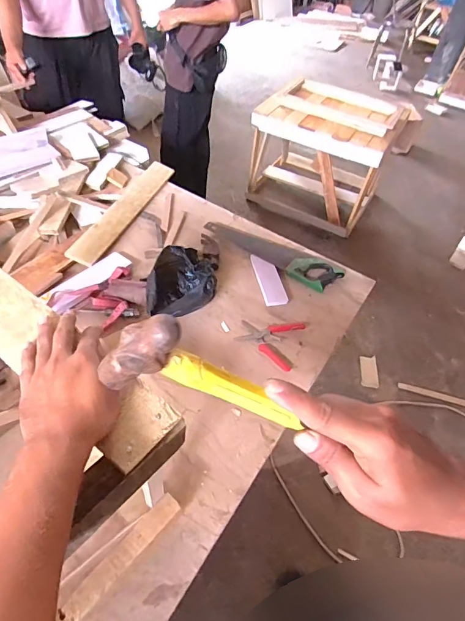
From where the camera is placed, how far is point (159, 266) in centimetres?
105.0

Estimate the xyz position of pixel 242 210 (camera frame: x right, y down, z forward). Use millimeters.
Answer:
(70, -692, 2764)

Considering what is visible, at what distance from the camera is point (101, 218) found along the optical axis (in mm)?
1278

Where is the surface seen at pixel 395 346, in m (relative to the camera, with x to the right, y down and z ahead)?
(0.869, 0.191, 2.117)

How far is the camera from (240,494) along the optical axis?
2.549ft

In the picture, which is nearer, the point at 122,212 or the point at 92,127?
the point at 122,212

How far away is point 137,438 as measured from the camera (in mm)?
399

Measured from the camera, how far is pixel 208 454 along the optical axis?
0.817 m

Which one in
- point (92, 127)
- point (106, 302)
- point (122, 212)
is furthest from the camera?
point (92, 127)

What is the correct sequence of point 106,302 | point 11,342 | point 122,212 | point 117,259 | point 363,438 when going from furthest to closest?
point 122,212, point 117,259, point 106,302, point 11,342, point 363,438

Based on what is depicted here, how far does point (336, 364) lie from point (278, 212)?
132.3cm

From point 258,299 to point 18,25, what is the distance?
1653 mm

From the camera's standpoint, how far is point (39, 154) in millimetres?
1365

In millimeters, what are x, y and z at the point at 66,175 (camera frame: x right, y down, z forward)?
(-575, -467, 1374)

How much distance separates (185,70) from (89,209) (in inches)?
37.79

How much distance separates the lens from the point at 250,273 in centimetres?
117.7

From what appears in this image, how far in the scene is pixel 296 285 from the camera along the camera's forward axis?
3.819ft

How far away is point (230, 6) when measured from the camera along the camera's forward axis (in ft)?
5.157

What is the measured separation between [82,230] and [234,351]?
63.8cm

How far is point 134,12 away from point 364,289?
2089mm

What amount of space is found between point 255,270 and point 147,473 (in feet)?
2.726

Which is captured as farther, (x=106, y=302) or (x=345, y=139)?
(x=345, y=139)

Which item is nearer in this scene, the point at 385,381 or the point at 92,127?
the point at 92,127
